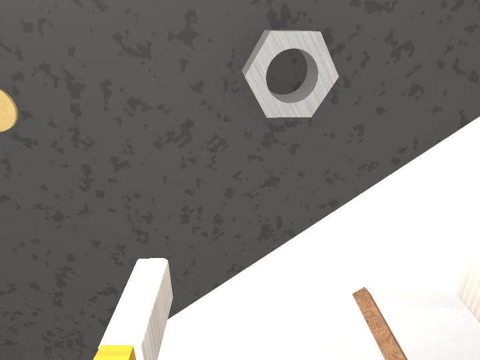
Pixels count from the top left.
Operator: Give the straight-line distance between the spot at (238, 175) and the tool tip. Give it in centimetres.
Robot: 7.1 cm
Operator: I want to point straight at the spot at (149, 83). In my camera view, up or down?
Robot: Up
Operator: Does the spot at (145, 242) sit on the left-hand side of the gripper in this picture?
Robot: Yes
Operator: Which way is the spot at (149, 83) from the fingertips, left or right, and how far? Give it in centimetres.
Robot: Left: 6.4 cm
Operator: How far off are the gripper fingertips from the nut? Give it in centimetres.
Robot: 7.7 cm
